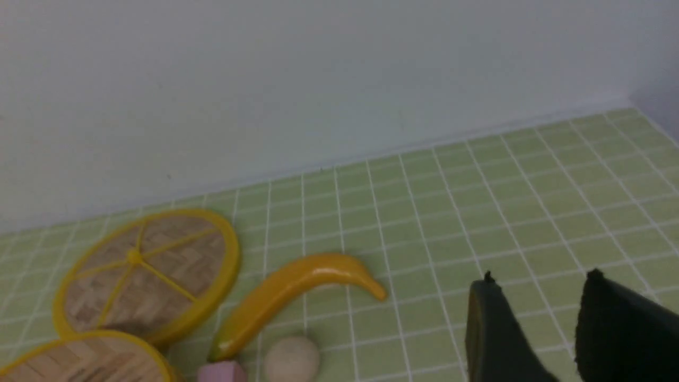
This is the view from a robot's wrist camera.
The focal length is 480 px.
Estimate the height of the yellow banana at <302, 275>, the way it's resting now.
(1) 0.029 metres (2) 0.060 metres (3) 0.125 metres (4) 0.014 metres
1
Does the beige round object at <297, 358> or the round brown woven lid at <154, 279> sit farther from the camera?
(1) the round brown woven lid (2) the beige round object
1
